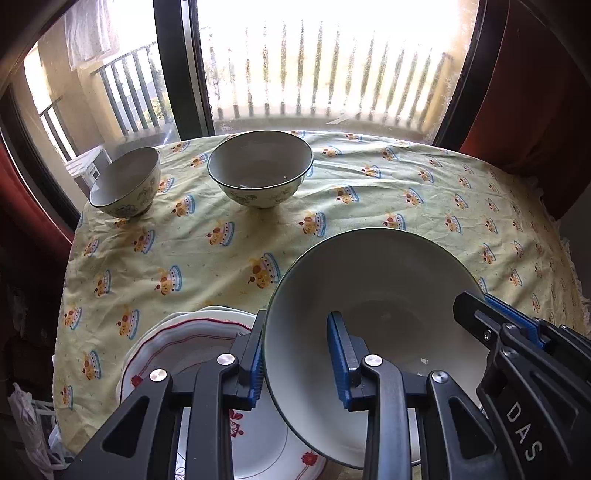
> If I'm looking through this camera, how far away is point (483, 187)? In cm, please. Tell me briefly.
The estimated depth of point (483, 187) from the camera is 36.8 cm.
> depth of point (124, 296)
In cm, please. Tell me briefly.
In this image, the depth of point (124, 296) is roughly 21.6 cm.
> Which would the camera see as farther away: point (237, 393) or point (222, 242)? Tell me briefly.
From the camera's viewpoint, the farther of point (237, 393) and point (222, 242) is point (222, 242).
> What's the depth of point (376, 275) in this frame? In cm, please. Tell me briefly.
The z-distance from the camera to point (376, 275) is 12.6 cm.
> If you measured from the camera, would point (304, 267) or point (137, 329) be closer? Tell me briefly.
Of point (304, 267) and point (137, 329), nearest the camera position is point (304, 267).
